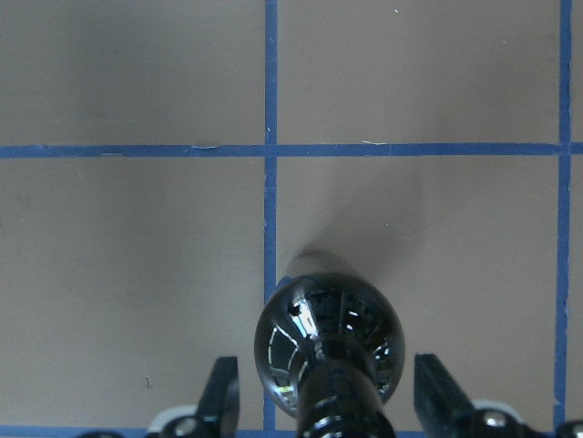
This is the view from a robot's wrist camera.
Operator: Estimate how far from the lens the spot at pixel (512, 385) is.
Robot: 34.8 cm
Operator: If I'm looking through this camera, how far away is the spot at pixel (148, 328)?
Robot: 35.5 cm
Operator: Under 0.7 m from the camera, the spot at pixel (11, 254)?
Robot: Yes
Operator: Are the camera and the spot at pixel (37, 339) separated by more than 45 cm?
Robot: No
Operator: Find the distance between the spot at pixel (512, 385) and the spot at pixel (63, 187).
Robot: 41.1 cm
